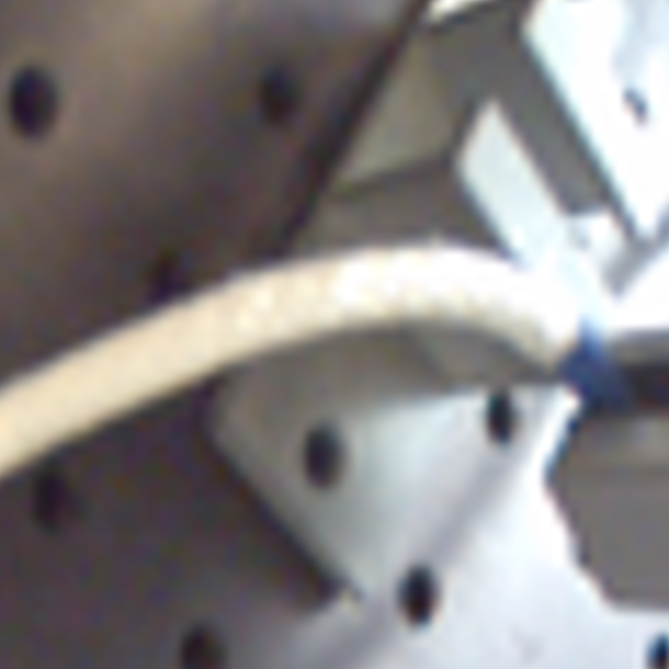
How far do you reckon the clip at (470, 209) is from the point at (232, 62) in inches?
1.4

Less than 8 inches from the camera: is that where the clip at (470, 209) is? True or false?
true

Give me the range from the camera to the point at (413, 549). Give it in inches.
6.4

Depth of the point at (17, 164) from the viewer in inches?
5.2

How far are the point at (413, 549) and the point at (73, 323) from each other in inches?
2.1

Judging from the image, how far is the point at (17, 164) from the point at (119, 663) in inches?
1.8

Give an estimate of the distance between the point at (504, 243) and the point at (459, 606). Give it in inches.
1.9

